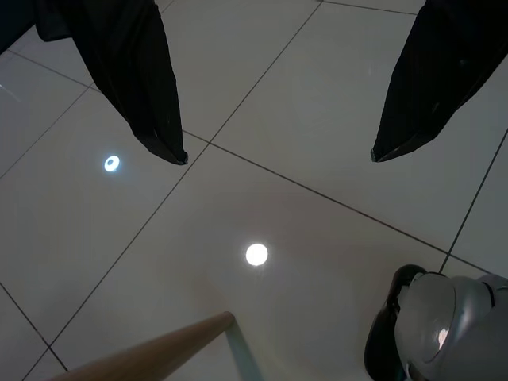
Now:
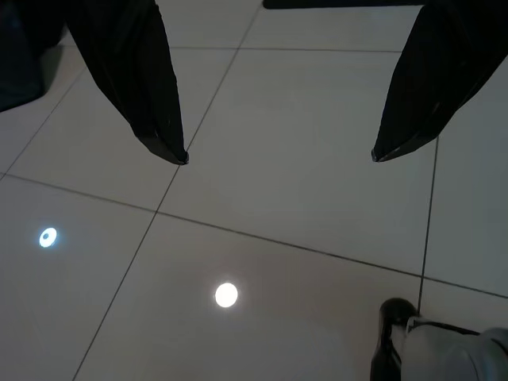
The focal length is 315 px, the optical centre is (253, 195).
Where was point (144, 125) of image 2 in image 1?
on the gripper
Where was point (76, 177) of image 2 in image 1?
hidden
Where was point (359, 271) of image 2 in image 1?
[385, 234]
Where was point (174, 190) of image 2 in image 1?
[228, 127]
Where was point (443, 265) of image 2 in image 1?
[474, 248]
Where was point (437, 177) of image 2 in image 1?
[496, 162]
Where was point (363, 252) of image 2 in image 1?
[395, 217]
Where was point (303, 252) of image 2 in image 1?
[335, 205]
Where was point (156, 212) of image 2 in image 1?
[209, 143]
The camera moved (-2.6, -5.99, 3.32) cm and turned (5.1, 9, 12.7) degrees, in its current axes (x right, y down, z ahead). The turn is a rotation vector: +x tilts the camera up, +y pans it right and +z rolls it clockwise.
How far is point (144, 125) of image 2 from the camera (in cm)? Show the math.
Match in image 1: it moves with the camera, so can't triangulate
Depth by eye ≈ 8.2 cm
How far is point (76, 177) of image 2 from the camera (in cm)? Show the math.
Match in image 1: hidden, so can't triangulate
Depth by eye ≈ 86.0 cm
